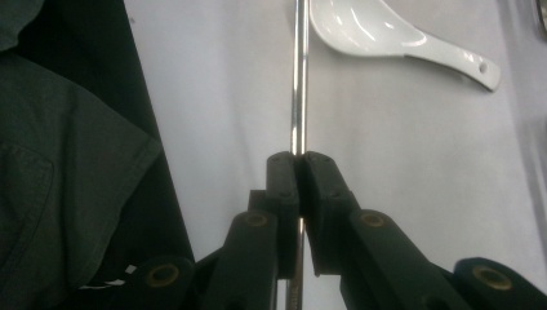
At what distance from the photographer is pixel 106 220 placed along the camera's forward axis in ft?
0.718

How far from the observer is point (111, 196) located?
0.215 metres

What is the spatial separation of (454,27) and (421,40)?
0.035m

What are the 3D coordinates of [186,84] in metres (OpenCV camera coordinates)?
(-0.052, -0.042, 0.168)

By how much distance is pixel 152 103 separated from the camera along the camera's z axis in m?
0.167

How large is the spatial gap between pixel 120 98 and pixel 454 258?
263 mm

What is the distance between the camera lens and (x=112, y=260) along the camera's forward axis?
0.233 meters

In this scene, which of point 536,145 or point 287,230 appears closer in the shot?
point 287,230

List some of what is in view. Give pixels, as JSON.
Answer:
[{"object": "thin metal chopstick", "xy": [298, 78]}]

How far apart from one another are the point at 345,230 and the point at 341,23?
129 mm

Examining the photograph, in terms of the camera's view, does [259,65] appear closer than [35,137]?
Yes

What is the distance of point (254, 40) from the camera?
17.0cm

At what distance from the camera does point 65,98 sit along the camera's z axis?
0.213m

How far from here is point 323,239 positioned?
0.076 meters

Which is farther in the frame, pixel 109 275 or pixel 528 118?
pixel 109 275

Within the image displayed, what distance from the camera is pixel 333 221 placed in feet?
0.245

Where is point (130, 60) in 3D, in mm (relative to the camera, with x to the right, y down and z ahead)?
(-107, -71, 209)

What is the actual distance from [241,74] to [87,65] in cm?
13.1
